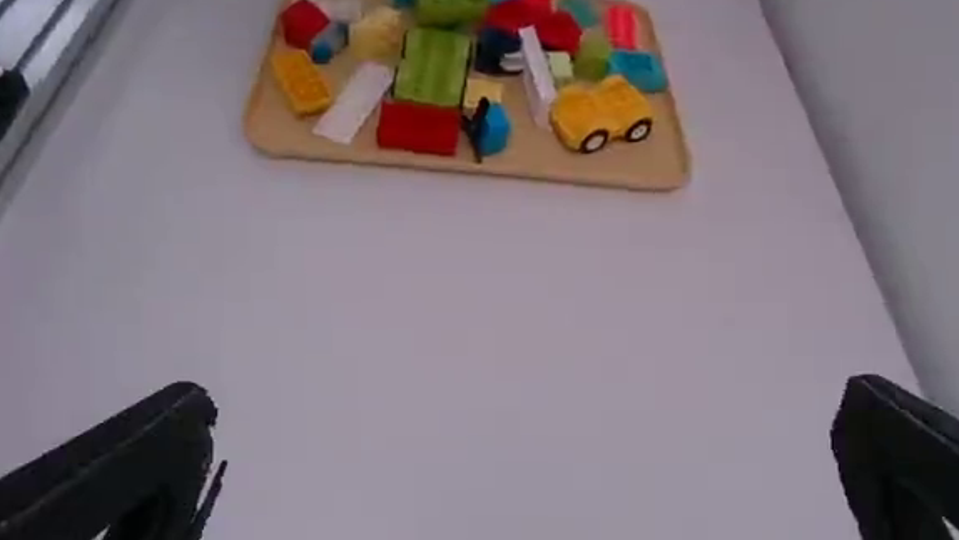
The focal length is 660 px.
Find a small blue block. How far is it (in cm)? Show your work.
Position in the image: (642, 67)
Opposite edges: (612, 55), (668, 83)
Apparent size = √((668 - 612)² + (83 - 55)²) = 63 px
True size ≈ 6.0 cm
Distance from the camera = focal length × true size / apparent size = 660 × 6.0 / 63 = 62.9 cm
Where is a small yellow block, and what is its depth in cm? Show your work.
Position in the image: (296, 76)
Opposite edges: (281, 91), (317, 70)
Apparent size = √((317 - 281)² + (91 - 70)²) = 42 px
True size ≈ 3.4 cm
Distance from the camera = focal length × true size / apparent size = 660 × 3.4 / 42 = 53.4 cm
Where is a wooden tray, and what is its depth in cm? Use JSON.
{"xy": [652, 164], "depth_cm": 58.2}
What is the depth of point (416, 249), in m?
0.484
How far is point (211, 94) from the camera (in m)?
0.542
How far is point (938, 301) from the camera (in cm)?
51.3
